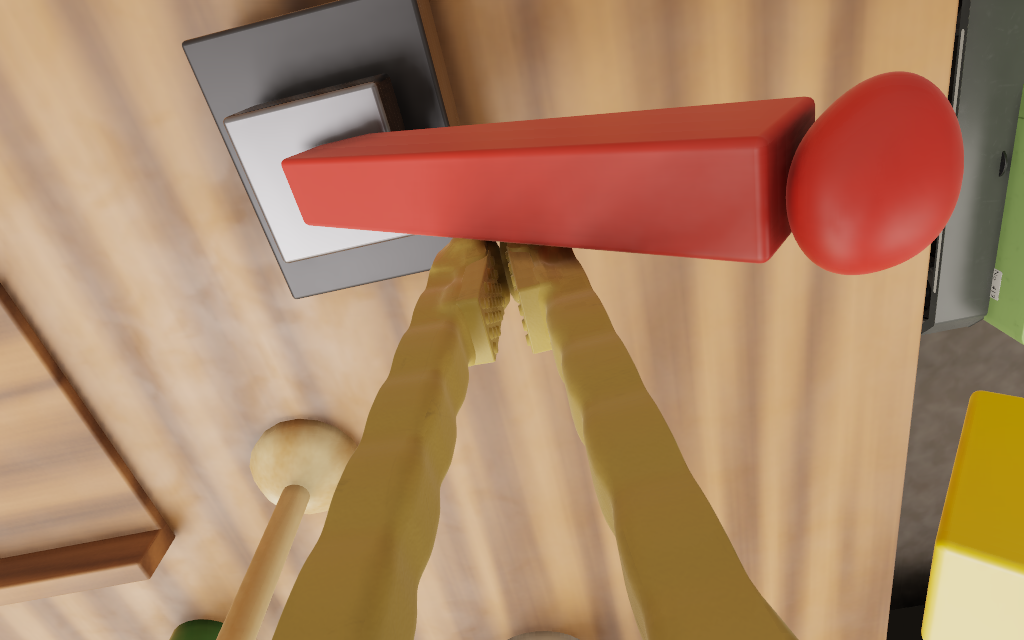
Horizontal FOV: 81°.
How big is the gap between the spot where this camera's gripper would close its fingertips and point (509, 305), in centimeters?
15.2

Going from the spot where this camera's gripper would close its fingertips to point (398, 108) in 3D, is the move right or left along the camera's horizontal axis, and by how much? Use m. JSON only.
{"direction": "left", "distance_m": 0.042}

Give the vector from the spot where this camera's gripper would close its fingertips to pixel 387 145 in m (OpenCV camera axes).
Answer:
(-0.035, -0.037, 0.005)

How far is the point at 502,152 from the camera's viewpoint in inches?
5.41

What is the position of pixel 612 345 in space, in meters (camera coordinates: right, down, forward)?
(0.018, 0.005, 0.108)

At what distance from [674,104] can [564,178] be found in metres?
0.176

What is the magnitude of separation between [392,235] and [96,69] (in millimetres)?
166

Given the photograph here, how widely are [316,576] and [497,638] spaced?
43.8cm

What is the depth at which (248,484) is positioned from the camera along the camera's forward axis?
0.381m

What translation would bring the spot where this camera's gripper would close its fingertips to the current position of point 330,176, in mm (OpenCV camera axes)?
(-54, -29, 13)

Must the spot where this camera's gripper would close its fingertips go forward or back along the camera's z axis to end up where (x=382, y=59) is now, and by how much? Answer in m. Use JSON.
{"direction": "forward", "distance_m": 0.052}

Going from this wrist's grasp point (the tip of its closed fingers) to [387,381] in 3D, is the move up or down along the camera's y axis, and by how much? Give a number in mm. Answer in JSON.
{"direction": "down", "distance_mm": 27}

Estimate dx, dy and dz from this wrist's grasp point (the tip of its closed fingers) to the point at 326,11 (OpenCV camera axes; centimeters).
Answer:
(-6.5, -9.7, 4.4)

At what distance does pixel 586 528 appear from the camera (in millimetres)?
405

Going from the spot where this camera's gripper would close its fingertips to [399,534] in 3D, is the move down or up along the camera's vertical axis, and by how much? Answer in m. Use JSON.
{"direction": "down", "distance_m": 0.045}

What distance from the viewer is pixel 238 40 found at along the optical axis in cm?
22.1

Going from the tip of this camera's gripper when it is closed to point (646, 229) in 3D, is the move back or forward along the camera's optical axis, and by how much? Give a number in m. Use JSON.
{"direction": "back", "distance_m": 0.050}

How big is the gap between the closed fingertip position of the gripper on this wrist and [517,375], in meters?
0.180

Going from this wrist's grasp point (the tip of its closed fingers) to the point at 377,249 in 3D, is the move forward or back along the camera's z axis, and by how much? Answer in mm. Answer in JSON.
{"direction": "forward", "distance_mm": 88}

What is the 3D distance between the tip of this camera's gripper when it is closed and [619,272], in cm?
15.6
